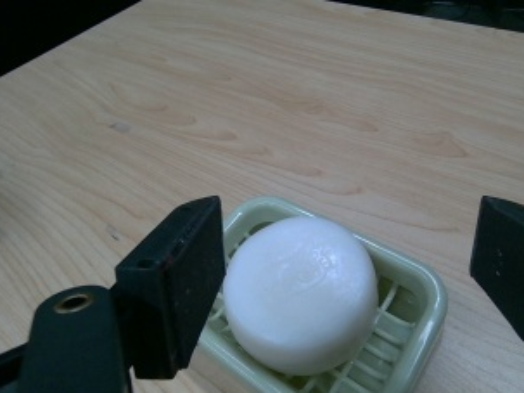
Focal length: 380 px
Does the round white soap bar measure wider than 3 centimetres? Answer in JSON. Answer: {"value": true}
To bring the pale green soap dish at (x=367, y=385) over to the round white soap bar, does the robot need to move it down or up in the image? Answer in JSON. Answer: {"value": "up"}
